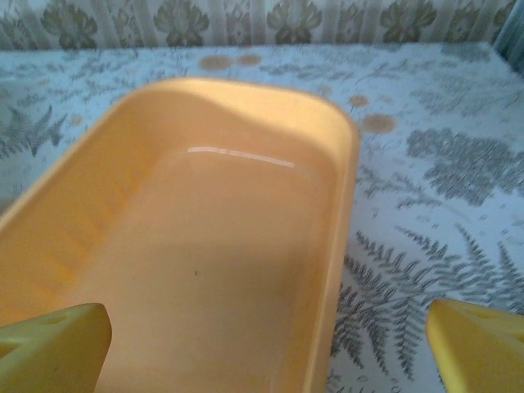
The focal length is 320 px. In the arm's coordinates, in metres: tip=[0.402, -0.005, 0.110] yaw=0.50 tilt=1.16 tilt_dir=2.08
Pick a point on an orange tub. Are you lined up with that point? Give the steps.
Orange tub: at (193, 216)
Spot straight below the gripper: (271, 385)
Gap right in the image ≈ -0.053 m
Gap up in the image ≈ 0.108 m
Image right, in the arm's axes = (cos(yaw), sin(yaw)) = (cos(0.50), sin(0.50)) = (0.878, 0.479)
Image up, in the arm's axes = (-sin(yaw), cos(yaw)) = (-0.479, 0.878)
Move = gap right × image right + gap up × image up = -0.053 × (0.878, 0.479) + 0.108 × (-0.479, 0.878) = (-0.098, 0.069) m
Target = tip + move = (0.402, -0.005) + (-0.098, 0.069) = (0.304, 0.064) m
Distance to move = √((-0.098)² + 0.069²) = 0.120 m
Lined up (within 0.02 m)? 0.120 ≥ 0.02, so no
